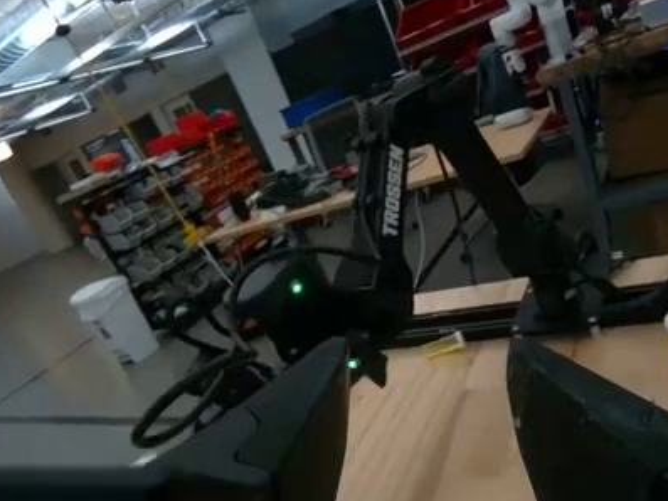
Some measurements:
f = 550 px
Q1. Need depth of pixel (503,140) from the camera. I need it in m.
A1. 2.324 m.

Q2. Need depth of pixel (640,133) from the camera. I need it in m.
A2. 2.123 m.

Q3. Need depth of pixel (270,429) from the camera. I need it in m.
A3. 0.068 m.

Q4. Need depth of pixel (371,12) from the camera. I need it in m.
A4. 4.613 m.

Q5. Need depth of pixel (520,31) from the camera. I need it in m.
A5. 2.215 m.

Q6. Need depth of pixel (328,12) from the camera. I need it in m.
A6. 4.961 m.

